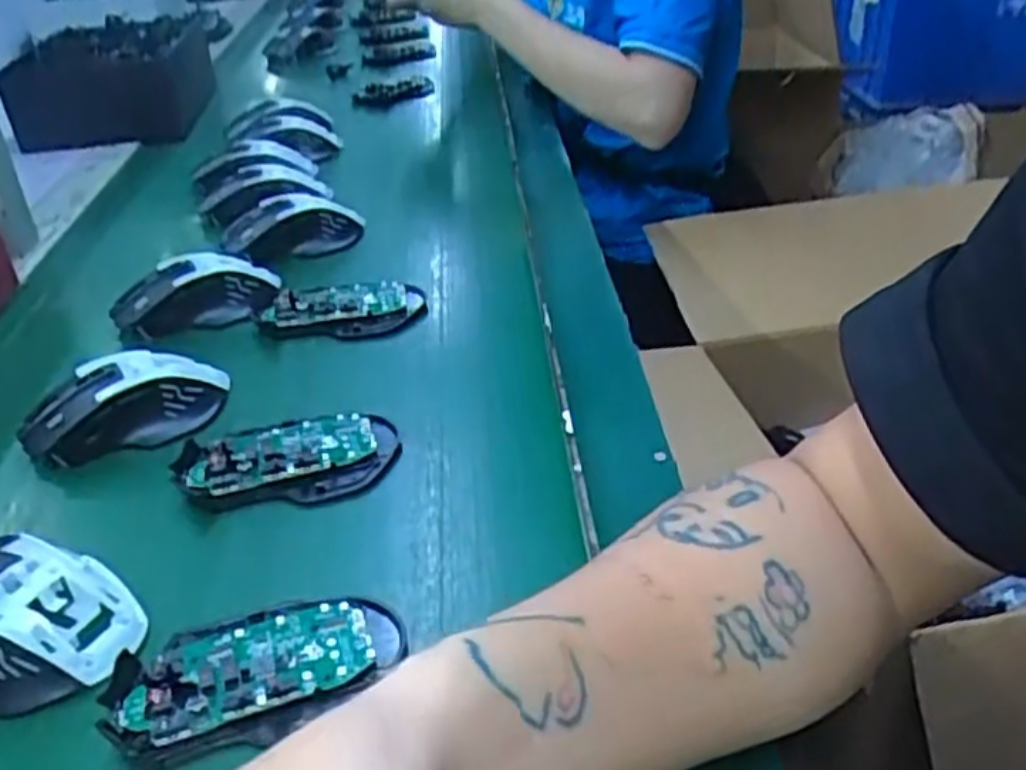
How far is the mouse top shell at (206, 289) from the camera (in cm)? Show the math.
Opposite edges: (109, 311), (282, 282)
True span: about 12.3 cm
Span in pixels = sqrt((282 - 109)^2 + (311 - 282)^2) = 175 px
Focal length: about 910 px
Depth = focal length * true span / span in pixels = 910 * 12.3 / 175 = 64.0 cm
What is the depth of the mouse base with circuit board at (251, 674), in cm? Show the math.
Opposite edges: (96, 723), (408, 641)
True span: about 13.1 cm
Span in pixels = sqrt((408 - 96)^2 + (723 - 641)^2) = 323 px
Depth = focal length * true span / span in pixels = 910 * 13.1 / 323 = 36.9 cm
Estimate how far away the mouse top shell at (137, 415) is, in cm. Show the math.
Opposite edges: (17, 431), (230, 381)
True span: about 12.6 cm
Span in pixels = sqrt((230 - 17)^2 + (431 - 381)^2) = 219 px
Depth = focal length * true span / span in pixels = 910 * 12.6 / 219 = 52.4 cm
